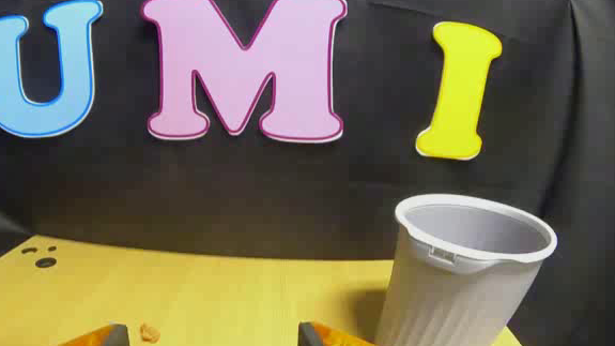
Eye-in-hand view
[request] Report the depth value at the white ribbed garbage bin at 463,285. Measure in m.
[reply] 0.325 metres
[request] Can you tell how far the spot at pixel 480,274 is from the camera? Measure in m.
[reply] 0.315 metres
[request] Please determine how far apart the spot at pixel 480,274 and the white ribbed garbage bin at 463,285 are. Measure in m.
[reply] 0.023 metres
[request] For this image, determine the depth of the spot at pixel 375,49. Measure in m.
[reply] 0.619 metres
